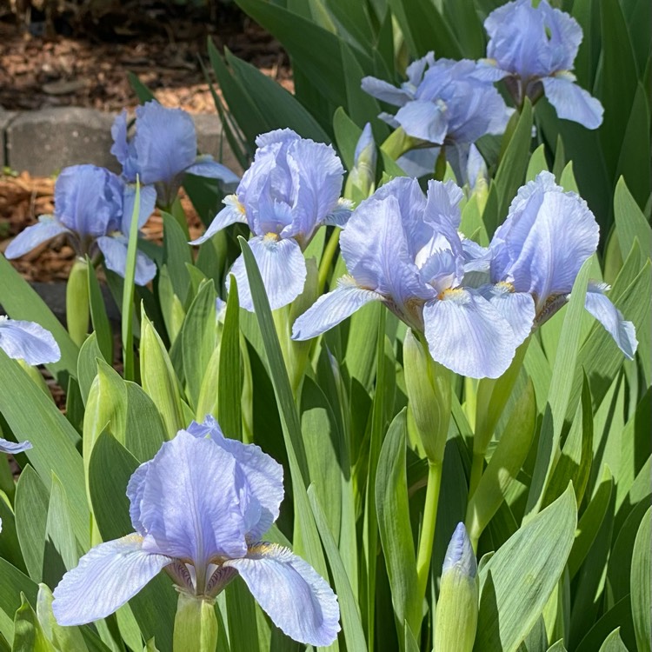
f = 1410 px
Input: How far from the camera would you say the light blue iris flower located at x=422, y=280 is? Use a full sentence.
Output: The depth at the light blue iris flower located at x=422, y=280 is 507 millimeters.
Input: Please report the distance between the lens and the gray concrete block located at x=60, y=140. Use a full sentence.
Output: The gray concrete block located at x=60, y=140 is at a depth of 1597 millimeters.
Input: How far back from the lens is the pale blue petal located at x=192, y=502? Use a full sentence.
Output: Relative to the camera, the pale blue petal located at x=192, y=502 sits at a depth of 450 millimeters.
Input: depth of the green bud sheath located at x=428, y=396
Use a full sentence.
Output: The green bud sheath located at x=428, y=396 lies at roughly 516 millimeters from the camera.
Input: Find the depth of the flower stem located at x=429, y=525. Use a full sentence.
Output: From the lens, the flower stem located at x=429, y=525 is about 527 millimeters away.
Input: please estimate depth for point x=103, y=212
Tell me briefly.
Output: The distance between the lens and point x=103, y=212 is 777 millimeters.
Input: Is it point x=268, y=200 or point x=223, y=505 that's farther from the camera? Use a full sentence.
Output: Given point x=268, y=200 and point x=223, y=505, the farther one from the lens is point x=268, y=200.
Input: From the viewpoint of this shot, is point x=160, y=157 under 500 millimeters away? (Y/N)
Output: N.
